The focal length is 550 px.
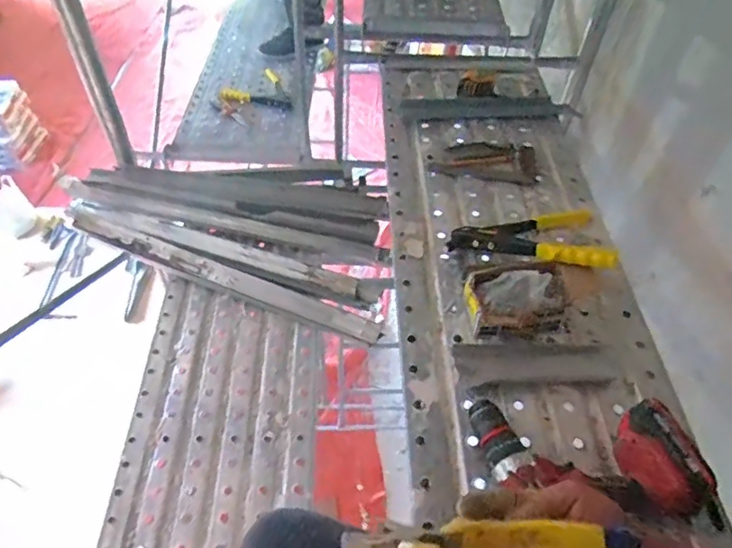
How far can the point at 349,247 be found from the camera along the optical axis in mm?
1367

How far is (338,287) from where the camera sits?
126.0cm

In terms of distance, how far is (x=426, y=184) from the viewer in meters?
0.969

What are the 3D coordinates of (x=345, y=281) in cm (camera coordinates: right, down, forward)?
(-4.7, 1.8, 125.7)

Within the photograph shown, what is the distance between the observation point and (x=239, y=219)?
1404mm

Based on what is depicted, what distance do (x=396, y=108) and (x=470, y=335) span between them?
1.815 ft

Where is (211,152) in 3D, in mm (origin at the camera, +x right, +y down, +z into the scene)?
(-475, -373, 1683)

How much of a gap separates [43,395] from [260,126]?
168.8 centimetres

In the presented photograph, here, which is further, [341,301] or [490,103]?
[341,301]

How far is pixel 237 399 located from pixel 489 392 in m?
0.615

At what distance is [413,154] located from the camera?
3.354 feet

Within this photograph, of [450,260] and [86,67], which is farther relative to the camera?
[86,67]

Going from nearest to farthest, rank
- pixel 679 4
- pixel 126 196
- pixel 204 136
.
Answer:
pixel 679 4
pixel 126 196
pixel 204 136

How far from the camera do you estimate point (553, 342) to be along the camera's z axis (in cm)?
74.9

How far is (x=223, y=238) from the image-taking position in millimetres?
1370

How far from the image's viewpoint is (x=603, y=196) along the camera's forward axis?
1.349 m

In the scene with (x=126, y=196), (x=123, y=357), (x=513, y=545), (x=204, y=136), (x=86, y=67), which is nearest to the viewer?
(x=513, y=545)

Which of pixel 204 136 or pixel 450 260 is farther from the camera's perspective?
pixel 204 136

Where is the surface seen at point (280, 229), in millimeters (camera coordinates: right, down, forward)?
(-218, -114, 1401)

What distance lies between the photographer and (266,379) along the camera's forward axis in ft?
3.880

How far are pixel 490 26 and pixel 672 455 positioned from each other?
1.073 m

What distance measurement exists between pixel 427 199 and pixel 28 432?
2.246 m

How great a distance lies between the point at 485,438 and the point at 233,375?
66.0 centimetres
